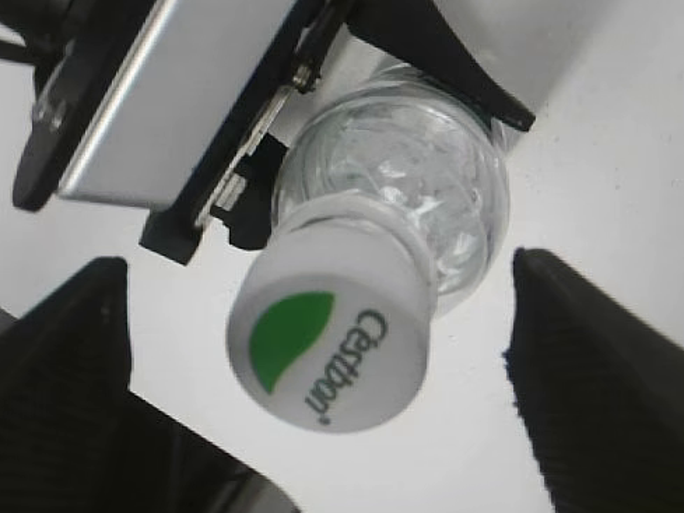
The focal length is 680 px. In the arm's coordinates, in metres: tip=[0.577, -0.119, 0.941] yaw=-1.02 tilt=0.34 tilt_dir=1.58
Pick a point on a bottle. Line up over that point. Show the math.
Bottle: at (369, 176)
Spot straight below the gripper: (321, 308)
Offset right in the image ≈ 0.002 m
Offset up in the image ≈ 0.015 m
Image right, in the arm's axes = (cos(yaw), sin(yaw)) = (cos(-1.02), sin(-1.02)) = (0.523, -0.852)
Image up, in the arm's axes = (-sin(yaw), cos(yaw)) = (0.852, 0.523)
Move = offset right × image right + offset up × image up = 0.002 × (0.523, -0.852) + 0.015 × (0.852, 0.523) = (0.014, 0.006) m
New position = tip + move = (0.577, -0.119) + (0.014, 0.006) = (0.591, -0.113) m
Distance to move = √(0.014² + 0.006²) = 0.015 m
Lined up before moving (within 0.02 m)? 0.015 < 0.02, so yes
